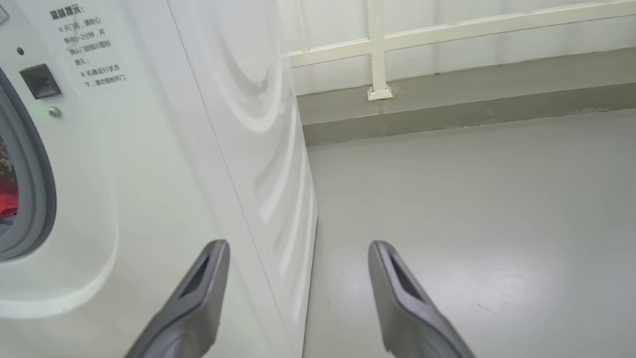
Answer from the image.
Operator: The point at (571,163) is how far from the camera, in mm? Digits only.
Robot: 853
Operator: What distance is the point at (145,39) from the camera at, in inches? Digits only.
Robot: 8.4
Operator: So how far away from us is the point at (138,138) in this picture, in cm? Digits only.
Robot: 24.2
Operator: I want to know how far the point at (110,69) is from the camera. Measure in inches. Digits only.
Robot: 8.6
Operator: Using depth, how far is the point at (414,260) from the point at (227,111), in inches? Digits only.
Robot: 19.2
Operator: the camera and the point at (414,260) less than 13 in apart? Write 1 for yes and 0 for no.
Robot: 0
